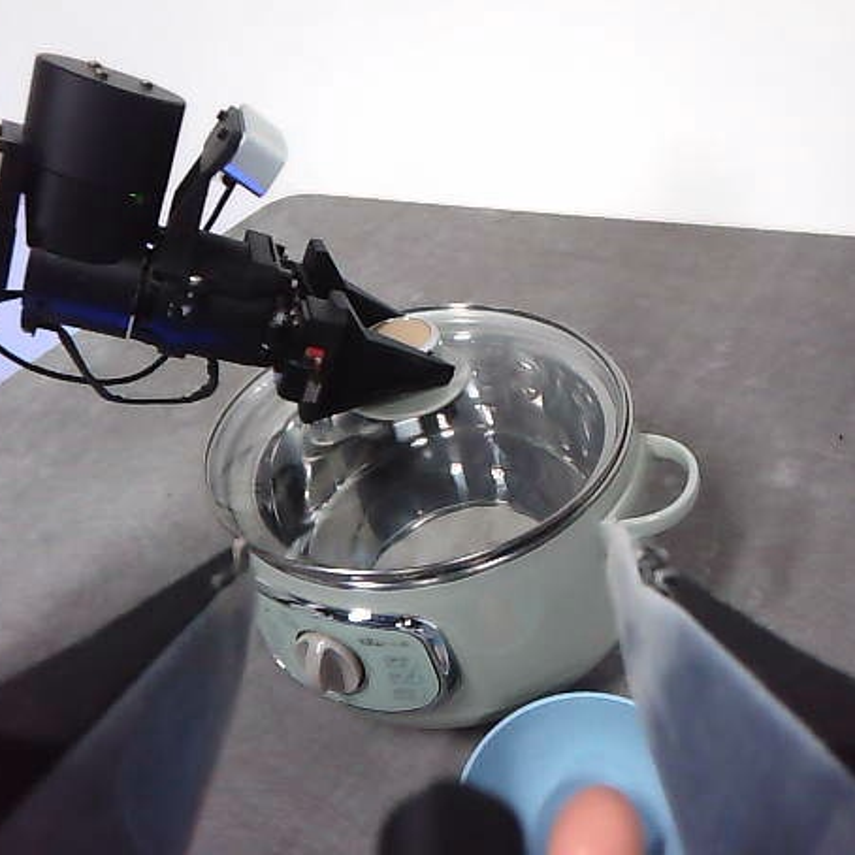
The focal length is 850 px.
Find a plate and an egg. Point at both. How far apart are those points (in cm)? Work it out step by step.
Plate: at (528, 759), depth ≈ 41.1 cm
Egg: at (597, 822), depth ≈ 37.9 cm
Difference across the image ≈ 3.1 cm
Depth difference = 41.1 - 37.9 = 3.2 cm
Straight-line distance = √(difference across the image² + depth difference²) = √(3.1² + 3.2²) = 4.5 cm
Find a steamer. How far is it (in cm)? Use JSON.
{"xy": [462, 611], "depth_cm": 39.0}
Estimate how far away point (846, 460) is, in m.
0.561
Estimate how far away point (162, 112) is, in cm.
33.1
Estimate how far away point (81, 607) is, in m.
0.607
